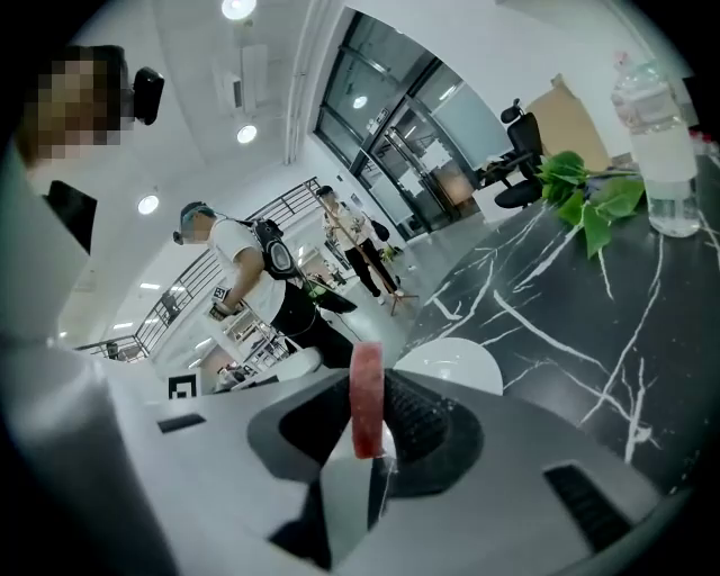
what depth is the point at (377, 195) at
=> 4.33 meters
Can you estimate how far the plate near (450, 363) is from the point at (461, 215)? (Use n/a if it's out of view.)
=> 3.80 meters
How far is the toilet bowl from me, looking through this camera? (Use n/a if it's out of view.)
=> n/a
